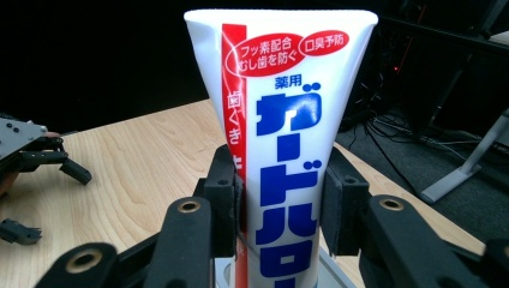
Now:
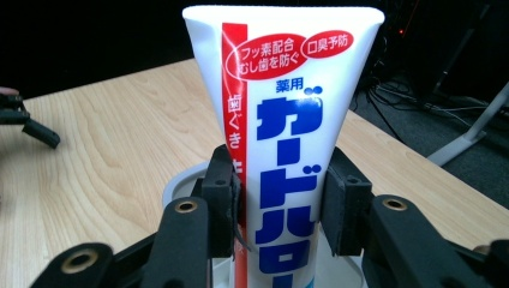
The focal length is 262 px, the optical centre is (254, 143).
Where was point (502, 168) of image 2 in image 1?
[498, 202]
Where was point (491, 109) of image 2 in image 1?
[484, 144]
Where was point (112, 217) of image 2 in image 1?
hidden
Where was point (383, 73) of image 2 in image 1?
[380, 107]
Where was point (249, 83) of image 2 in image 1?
moved
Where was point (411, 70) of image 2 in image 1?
[406, 104]
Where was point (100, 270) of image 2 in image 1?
on the gripper
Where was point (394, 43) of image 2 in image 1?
[389, 80]
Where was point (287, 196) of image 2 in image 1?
moved
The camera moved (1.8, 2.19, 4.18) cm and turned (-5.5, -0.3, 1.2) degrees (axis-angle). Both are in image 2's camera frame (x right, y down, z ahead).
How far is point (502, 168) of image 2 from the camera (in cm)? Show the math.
Match in image 1: (498, 202)
Lens distortion: small
Without the rotation = (498, 202) rotated by (5.5, 0.3, -1.2) degrees = (498, 171)
Parallax in x = 498 - 502 = -4 px, too small to triangulate
Depth ~ 130.7 cm
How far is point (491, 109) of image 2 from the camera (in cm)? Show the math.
Match in image 1: (484, 144)
Lens distortion: small
Without the rotation = (484, 144) rotated by (5.5, 0.3, -1.2) degrees = (487, 114)
Parallax in y = 114 - 109 = 5 px, too small to triangulate
Depth ~ 126.5 cm
